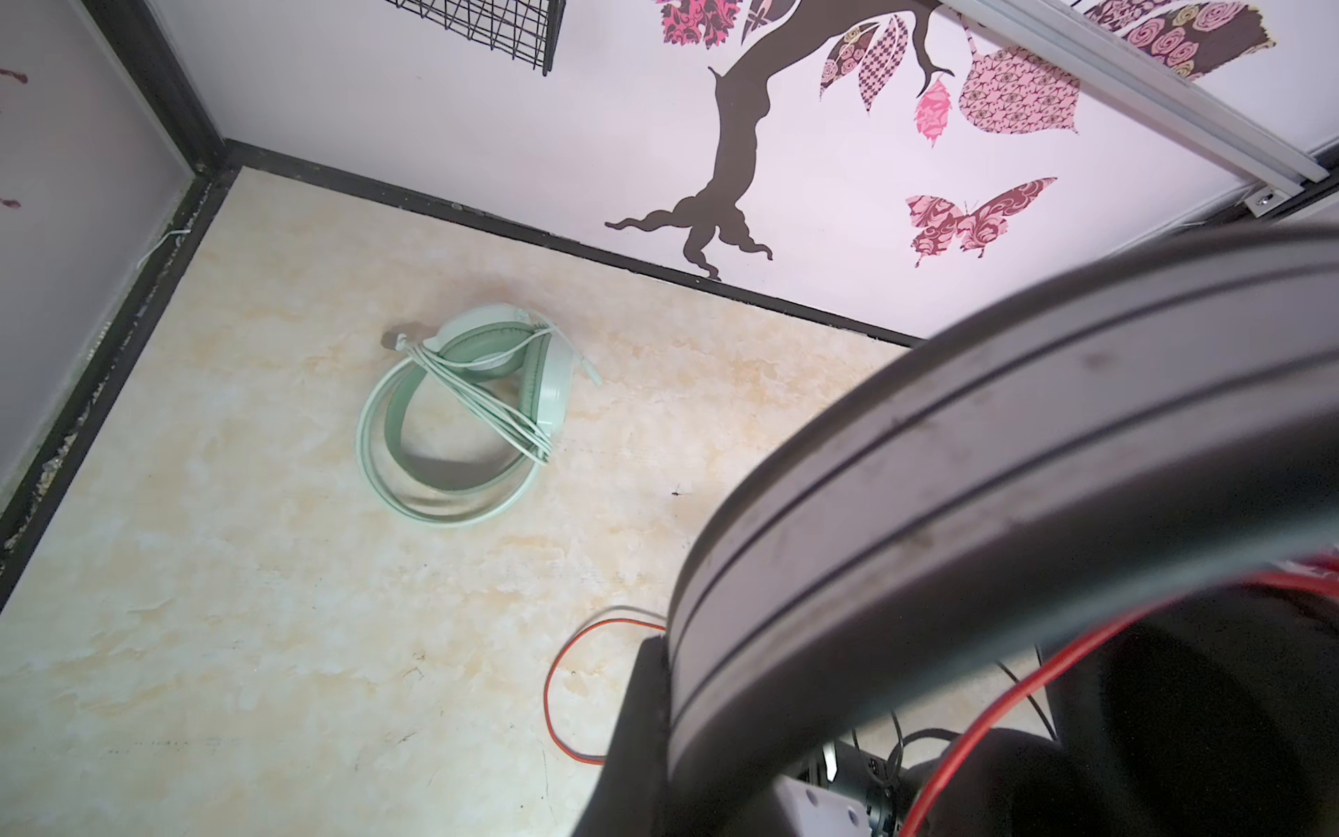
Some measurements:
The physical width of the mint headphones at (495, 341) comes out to 17 centimeters.
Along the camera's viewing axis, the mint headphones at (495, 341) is 46 centimeters out.
